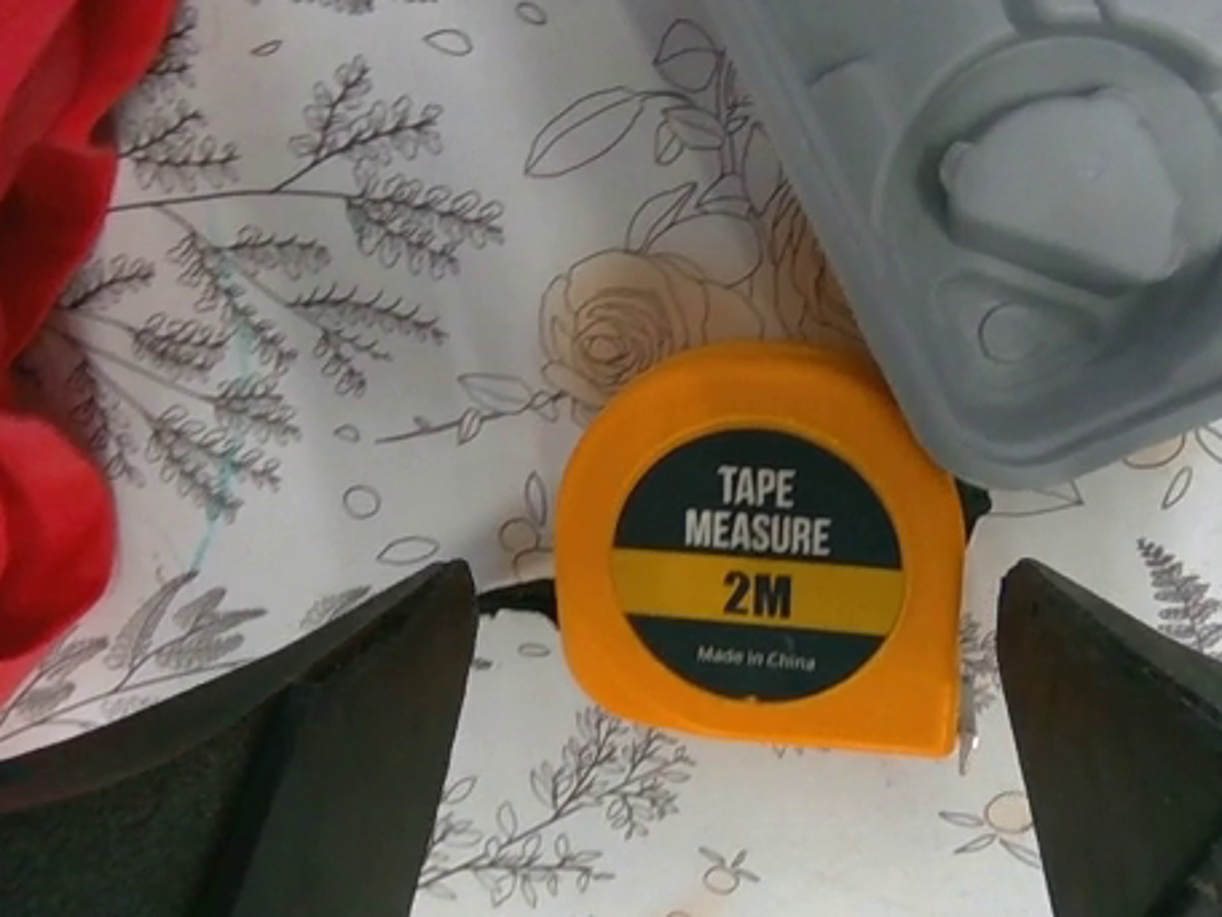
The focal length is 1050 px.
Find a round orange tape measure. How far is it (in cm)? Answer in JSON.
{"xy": [762, 534], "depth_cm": 14.4}
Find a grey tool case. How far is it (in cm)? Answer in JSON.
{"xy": [1167, 105], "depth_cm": 13.1}
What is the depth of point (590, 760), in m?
0.182
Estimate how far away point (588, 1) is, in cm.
14.8
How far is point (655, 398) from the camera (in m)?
0.142
